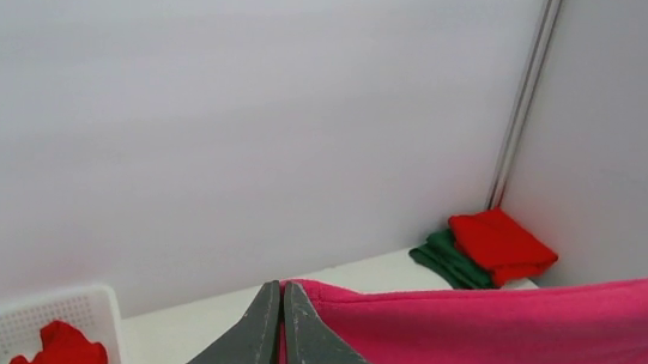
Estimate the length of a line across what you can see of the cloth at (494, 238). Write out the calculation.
Actual size: about 19.5 cm
Edges: (472, 216), (532, 276)
Size in pixels = sqrt((532 - 472)^2 + (276 - 216)^2) = 85 px
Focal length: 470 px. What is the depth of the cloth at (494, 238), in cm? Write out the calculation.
Distance from the camera = focal length * actual size / size in pixels = 470 * 19.5 / 85 = 107.8 cm
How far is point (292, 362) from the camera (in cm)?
8.4
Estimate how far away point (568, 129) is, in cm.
97.6
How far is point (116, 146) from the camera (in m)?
0.76
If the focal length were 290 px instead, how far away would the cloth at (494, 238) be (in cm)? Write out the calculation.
Distance from the camera = focal length * actual size / size in pixels = 290 * 19.5 / 85 = 66.5 cm
